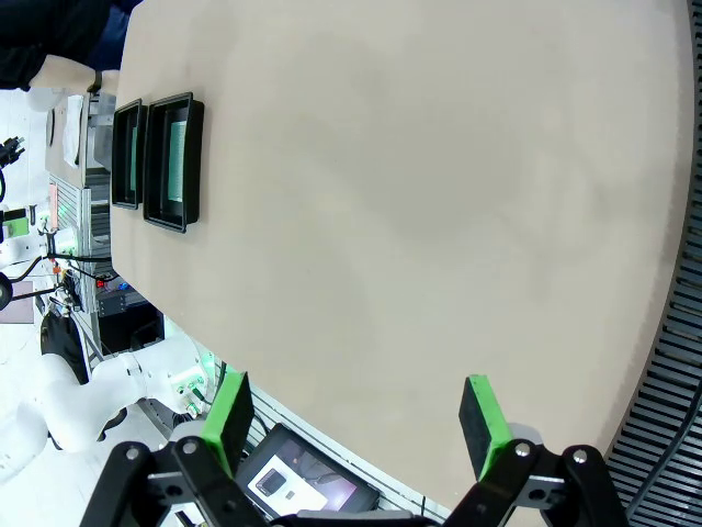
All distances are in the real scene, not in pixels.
What is the Euclidean distance between pixel <259, 101> and pixel <285, 233>? No need to be exact. Tell me briefly. -> Roughly 15 centimeters.
Please tell me the depth of pixel <37, 296> as seen from the camera. No need to be exact. Tell me briefly. -> I'd say 212 centimeters.
Along the viewing direction, how far away is pixel <395, 391>? No need to be exact. Tell me briefly. -> That's 36 centimeters.
Please report the distance between the lens and pixel <259, 101>. No need to be exact. Tell me briefly. -> It's 41 centimeters away.
